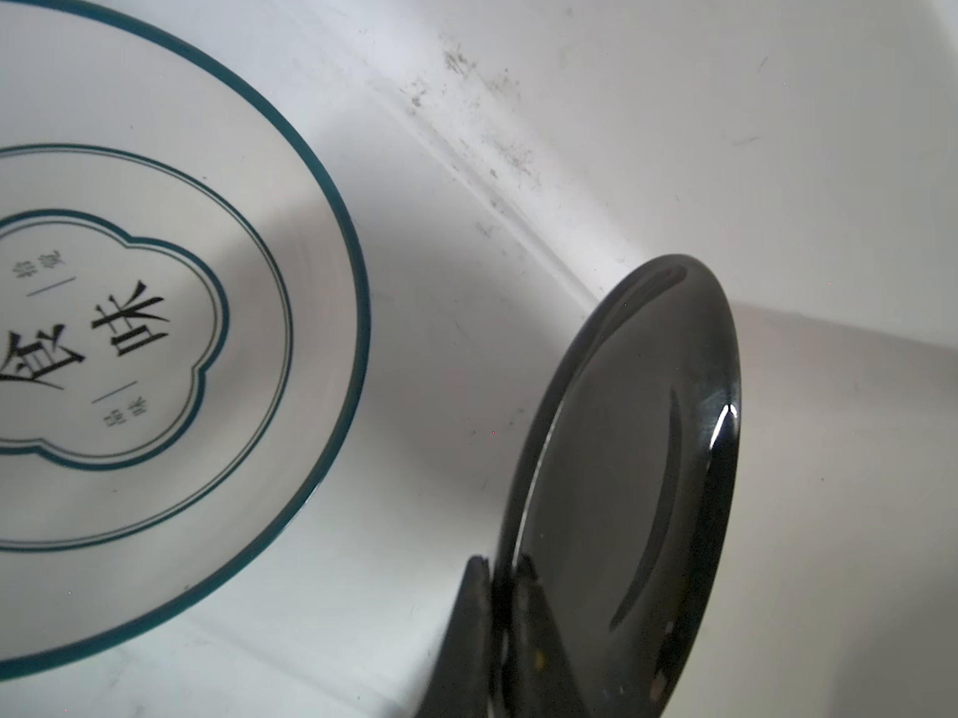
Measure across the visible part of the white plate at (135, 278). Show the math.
Actual size ≈ 17.7 cm
Edges: (134, 20), (134, 634)
Apparent size = 634 - 20 = 614 px
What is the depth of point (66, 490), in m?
0.129
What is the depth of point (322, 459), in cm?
14.8
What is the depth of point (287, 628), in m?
0.162
